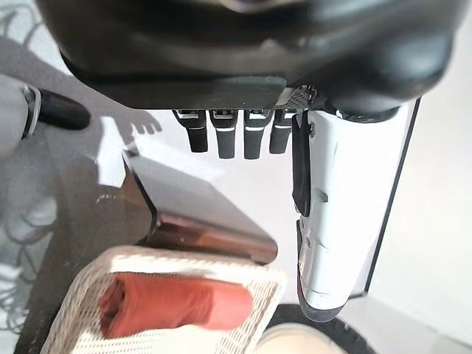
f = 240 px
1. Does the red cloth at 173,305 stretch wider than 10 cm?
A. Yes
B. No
B.
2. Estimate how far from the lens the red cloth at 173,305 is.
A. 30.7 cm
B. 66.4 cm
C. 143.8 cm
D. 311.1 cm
A.
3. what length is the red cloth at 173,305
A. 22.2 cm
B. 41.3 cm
A.
